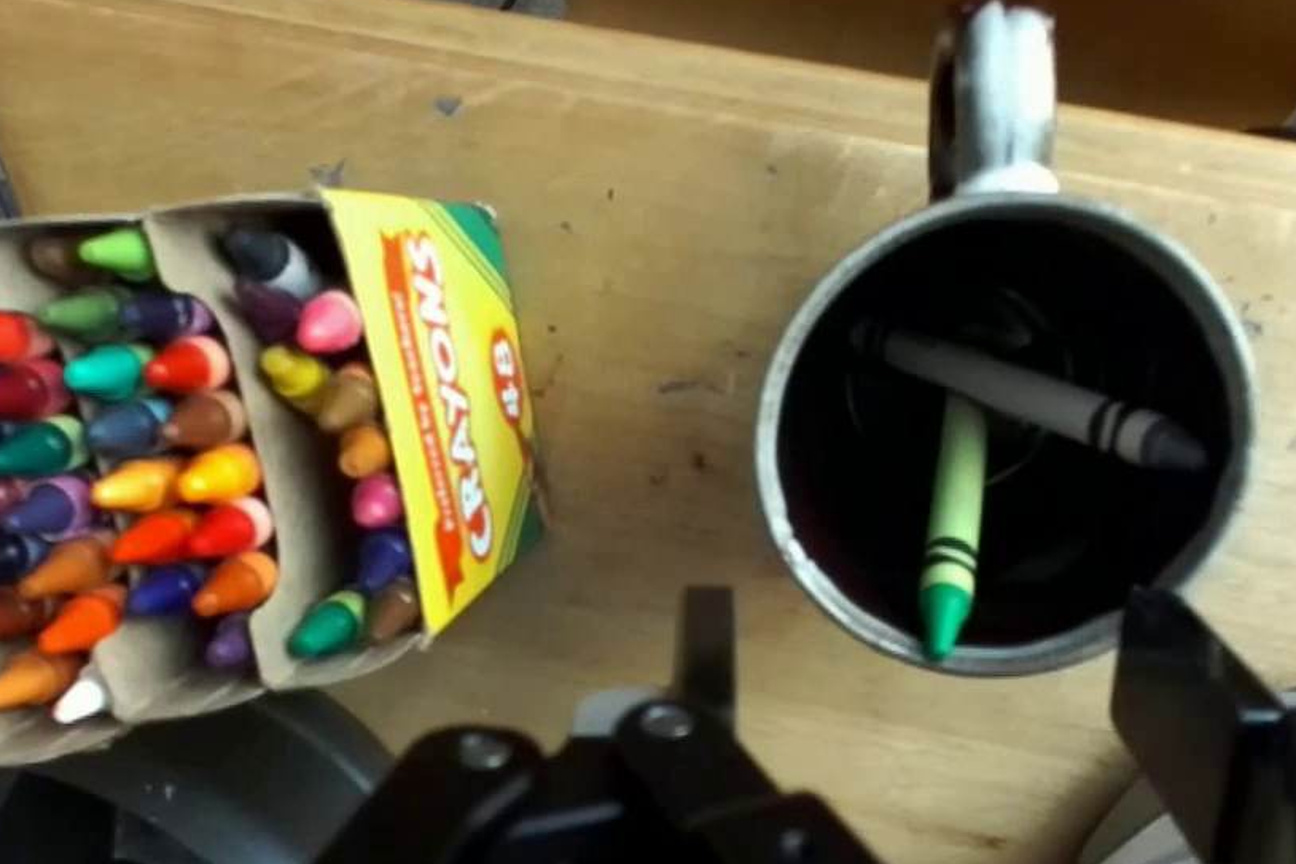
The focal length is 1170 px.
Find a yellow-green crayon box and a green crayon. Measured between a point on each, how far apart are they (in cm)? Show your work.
Yellow-green crayon box: pixel (421, 245), depth ~ 21.2 cm
Green crayon: pixel (936, 568), depth ~ 18.9 cm
Difference across the image ~ 10.6 cm
Depth difference = 21.2 - 18.9 = 2.3 cm
Total distance = sqrt(difference across the image**2 + depth difference**2) = sqrt(10.6**2 + 2.3**2) = 10.8 cm
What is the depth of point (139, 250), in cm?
16.3
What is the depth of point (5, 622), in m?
0.167
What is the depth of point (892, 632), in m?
0.186
